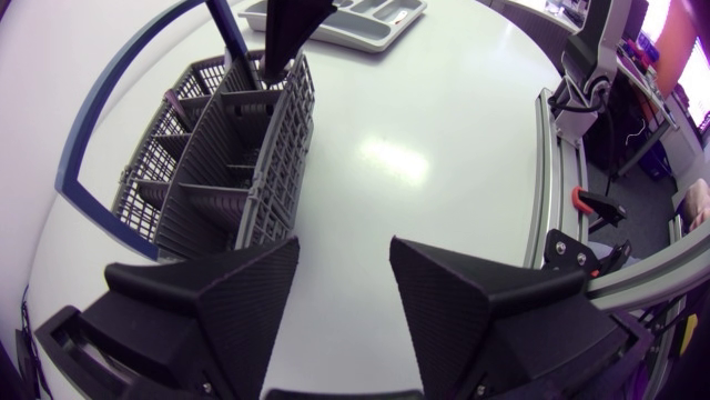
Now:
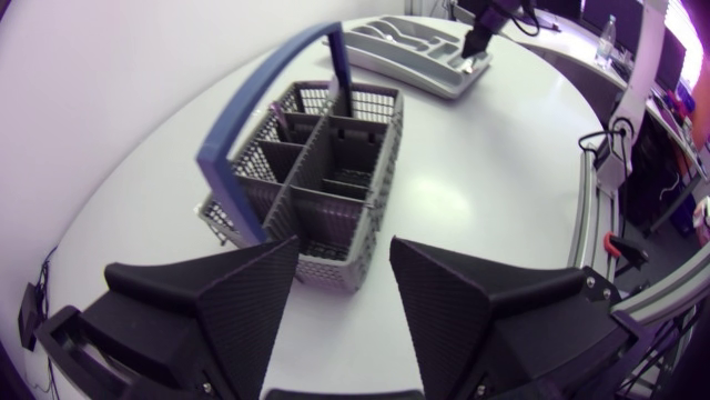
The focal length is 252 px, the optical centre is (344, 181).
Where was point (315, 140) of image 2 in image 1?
[203, 125]
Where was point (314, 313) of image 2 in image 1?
hidden
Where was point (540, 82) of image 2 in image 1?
[483, 28]
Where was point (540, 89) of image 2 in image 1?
[484, 35]
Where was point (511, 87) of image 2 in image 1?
[450, 34]
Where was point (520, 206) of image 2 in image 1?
[467, 162]
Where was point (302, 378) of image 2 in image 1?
hidden
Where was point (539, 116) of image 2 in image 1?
[483, 62]
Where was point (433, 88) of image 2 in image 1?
[356, 43]
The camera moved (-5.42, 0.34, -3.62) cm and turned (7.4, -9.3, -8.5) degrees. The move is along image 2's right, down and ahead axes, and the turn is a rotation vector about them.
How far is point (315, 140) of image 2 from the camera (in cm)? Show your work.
Same point in image 1: (203, 125)
Lens distortion: too large to triangulate
Estimated depth ≈ 25.2 cm
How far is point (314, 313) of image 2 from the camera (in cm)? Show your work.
Same point in image 1: hidden, so can't triangulate
Estimated depth ≈ 25.1 cm
